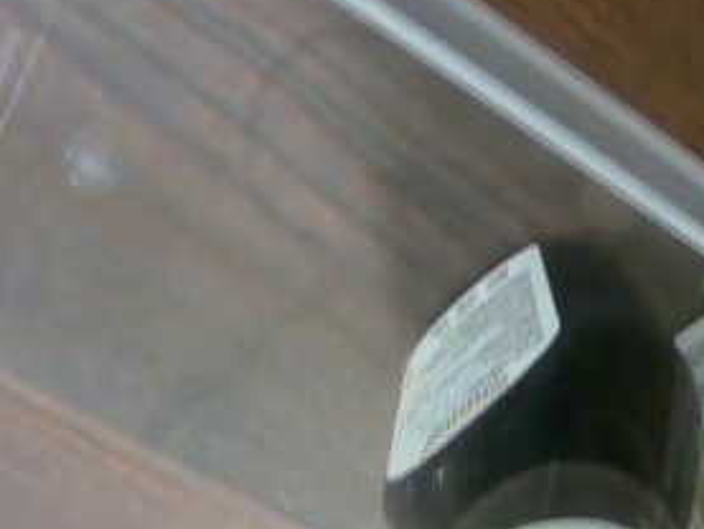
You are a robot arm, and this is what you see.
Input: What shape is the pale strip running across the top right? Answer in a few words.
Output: Long, straight and narrow
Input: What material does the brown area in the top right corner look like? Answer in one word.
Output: Wood
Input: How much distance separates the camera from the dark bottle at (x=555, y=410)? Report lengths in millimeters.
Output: About 102mm.
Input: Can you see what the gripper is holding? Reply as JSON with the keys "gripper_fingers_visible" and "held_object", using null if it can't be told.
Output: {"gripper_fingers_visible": false, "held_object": null}
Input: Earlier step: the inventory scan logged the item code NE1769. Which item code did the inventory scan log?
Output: The inventory scan logged the item code NE1769.
